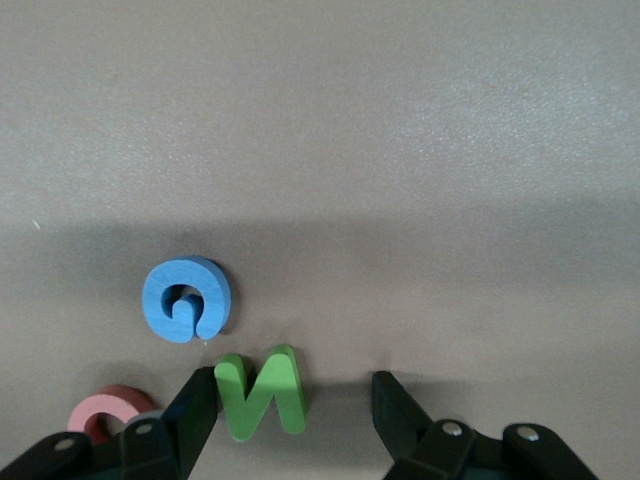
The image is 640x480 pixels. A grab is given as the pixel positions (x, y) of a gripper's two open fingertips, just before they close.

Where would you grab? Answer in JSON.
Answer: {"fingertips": [[111, 291], [274, 307]]}

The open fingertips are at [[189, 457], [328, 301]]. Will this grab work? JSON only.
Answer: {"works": true}

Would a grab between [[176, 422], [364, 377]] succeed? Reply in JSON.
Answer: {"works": true}

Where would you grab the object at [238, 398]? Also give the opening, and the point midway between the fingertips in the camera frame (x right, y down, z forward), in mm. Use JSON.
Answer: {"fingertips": [[186, 396], [348, 383]], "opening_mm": 64, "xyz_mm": [-22, 57, 148]}

